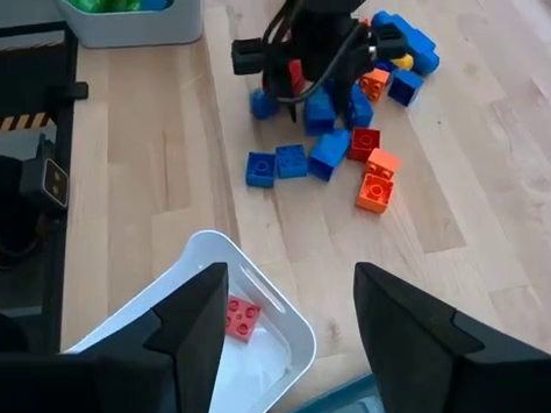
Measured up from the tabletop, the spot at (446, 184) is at 0 cm.
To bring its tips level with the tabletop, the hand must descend 27 cm.
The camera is 37 cm above the tabletop.
